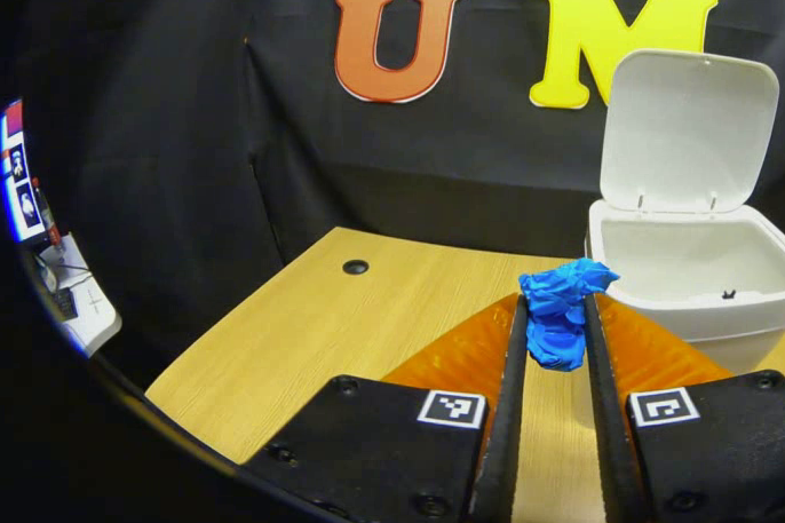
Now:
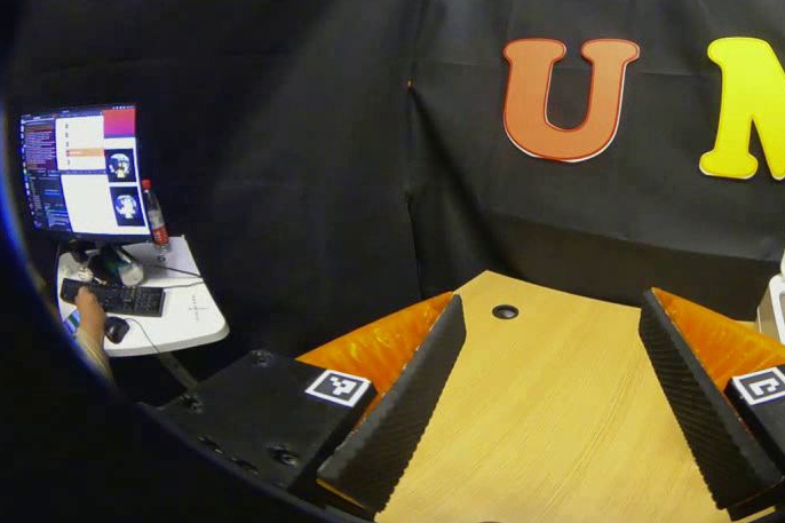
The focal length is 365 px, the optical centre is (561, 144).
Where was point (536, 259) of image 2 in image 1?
[378, 207]
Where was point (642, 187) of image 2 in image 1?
[471, 124]
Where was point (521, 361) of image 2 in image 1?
[374, 316]
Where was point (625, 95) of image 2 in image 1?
[453, 31]
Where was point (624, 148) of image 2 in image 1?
[454, 85]
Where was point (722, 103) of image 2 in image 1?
[550, 34]
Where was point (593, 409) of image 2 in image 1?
hidden
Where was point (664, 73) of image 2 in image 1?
[493, 8]
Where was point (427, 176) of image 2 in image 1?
[269, 135]
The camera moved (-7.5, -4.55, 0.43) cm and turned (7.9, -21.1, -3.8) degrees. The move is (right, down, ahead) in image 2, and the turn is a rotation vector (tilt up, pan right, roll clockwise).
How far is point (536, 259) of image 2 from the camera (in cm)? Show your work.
In image 1: (378, 207)
Lens distortion: too large to triangulate
Estimated depth ≈ 81.9 cm
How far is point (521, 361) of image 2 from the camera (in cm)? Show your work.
In image 1: (374, 316)
Lens distortion: too large to triangulate
Estimated depth ≈ 50.0 cm
